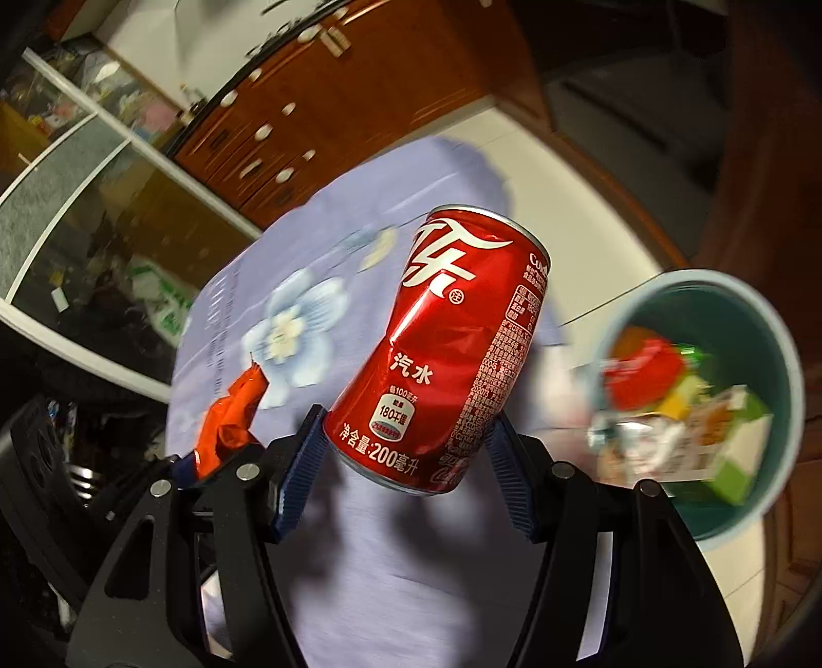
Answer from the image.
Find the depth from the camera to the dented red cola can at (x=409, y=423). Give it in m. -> 0.088 m from the camera.
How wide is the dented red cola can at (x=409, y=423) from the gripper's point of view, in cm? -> Around 4.5 cm across.
